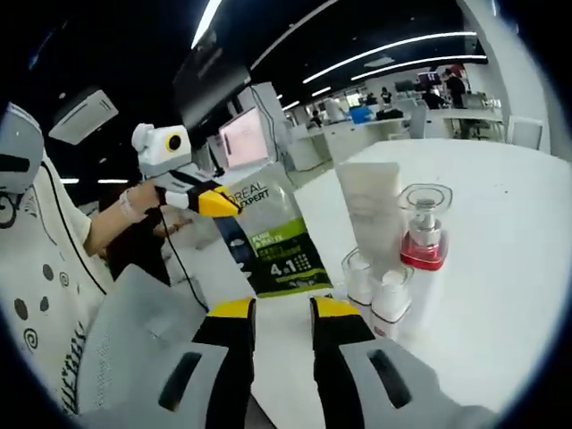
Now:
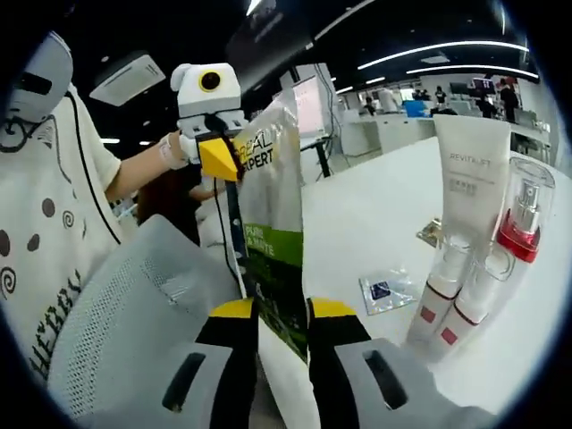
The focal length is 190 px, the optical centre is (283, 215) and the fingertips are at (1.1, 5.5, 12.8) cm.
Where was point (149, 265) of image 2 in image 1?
[133, 309]
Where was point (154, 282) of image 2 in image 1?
[138, 323]
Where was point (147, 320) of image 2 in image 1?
[141, 355]
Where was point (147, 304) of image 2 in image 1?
[138, 341]
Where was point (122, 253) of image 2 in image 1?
[111, 301]
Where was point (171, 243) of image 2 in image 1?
[146, 287]
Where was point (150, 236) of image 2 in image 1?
[129, 283]
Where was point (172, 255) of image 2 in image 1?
[149, 297]
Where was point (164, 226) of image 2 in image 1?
[138, 273]
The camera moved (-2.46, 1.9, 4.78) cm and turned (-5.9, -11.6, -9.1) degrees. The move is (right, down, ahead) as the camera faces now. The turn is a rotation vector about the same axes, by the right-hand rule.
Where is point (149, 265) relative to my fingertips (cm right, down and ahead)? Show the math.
In image 1: (133, 309)
Lens distortion: too large to triangulate
Estimated depth ≈ 18.7 cm
Right of the camera ≈ -16.6 cm
Down from the camera ≈ 6.3 cm
From the fingertips = (right, down, depth) - fingertips = (-16.6, 6.3, 18.7) - (1.1, 5.5, 12.8) = (-17.7, 0.8, 5.9) cm
Is that point where the fingertips would close? no
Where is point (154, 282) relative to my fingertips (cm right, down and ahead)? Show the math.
In image 1: (138, 323)
Lens distortion: too large to triangulate
Estimated depth ≈ 17.9 cm
Right of the camera ≈ -15.6 cm
Down from the camera ≈ 8.2 cm
From the fingertips = (right, down, depth) - fingertips = (-15.6, 8.2, 17.9) - (1.1, 5.5, 12.8) = (-16.7, 2.7, 5.1) cm
Is that point where the fingertips would close? no
